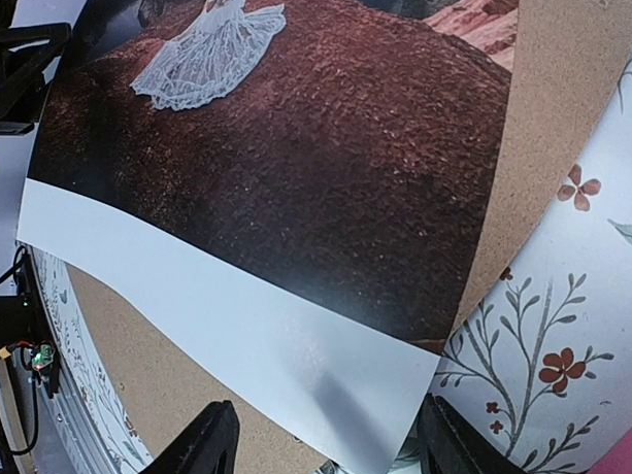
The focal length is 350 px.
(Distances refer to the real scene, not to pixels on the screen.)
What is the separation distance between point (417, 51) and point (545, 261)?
7.5 centimetres

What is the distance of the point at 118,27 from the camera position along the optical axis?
190mm

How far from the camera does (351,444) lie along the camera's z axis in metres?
0.10

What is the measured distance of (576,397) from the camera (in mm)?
71

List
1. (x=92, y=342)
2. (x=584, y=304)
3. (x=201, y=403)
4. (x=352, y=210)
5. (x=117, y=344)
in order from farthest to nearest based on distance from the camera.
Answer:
(x=92, y=342), (x=117, y=344), (x=201, y=403), (x=352, y=210), (x=584, y=304)

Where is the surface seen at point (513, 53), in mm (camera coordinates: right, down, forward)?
(59, -55, 84)

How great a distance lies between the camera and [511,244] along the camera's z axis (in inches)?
3.30

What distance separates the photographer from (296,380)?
0.12 m

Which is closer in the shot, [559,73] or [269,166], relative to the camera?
[559,73]

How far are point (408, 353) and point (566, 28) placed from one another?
0.365 feet

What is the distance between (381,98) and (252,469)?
15.5cm

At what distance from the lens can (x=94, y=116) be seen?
19.2 cm

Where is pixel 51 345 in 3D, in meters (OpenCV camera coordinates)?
(-0.273, 0.111, 0.279)

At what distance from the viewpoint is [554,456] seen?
0.234 ft

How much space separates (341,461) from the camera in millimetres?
107

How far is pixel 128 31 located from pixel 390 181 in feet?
0.70

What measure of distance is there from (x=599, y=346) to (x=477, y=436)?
42mm

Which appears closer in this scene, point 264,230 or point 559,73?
point 559,73

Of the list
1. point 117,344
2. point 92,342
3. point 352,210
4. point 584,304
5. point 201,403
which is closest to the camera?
point 584,304

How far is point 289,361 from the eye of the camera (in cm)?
11.9

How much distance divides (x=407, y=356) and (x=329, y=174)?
0.06 m

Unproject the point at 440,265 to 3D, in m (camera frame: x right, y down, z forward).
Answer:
(0.035, 0.008, 0.094)
